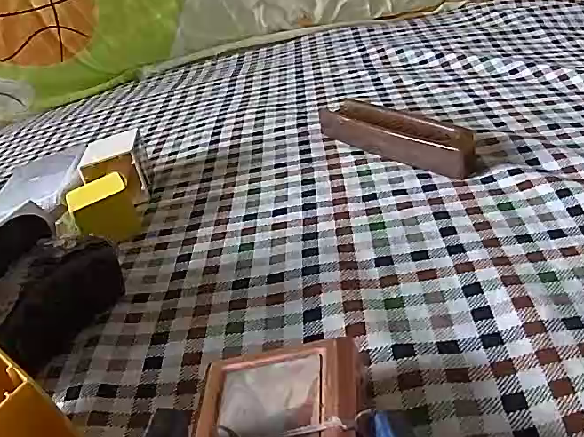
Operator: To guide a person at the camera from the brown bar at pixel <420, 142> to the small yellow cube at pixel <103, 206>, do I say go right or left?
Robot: left
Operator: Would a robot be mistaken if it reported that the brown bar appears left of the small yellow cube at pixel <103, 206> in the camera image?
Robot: yes
